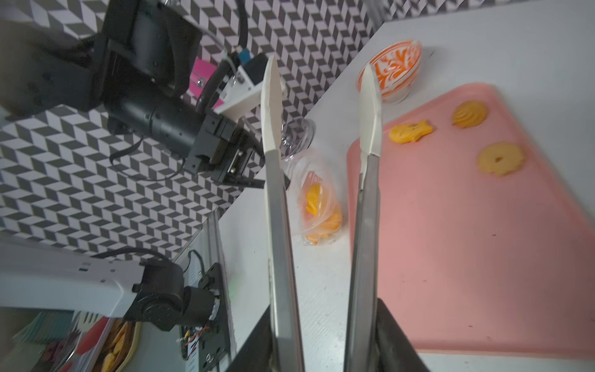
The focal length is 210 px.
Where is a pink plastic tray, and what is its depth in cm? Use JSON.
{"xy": [486, 267], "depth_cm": 19.8}
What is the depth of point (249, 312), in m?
0.349
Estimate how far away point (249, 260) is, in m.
0.415
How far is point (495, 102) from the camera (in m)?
0.274
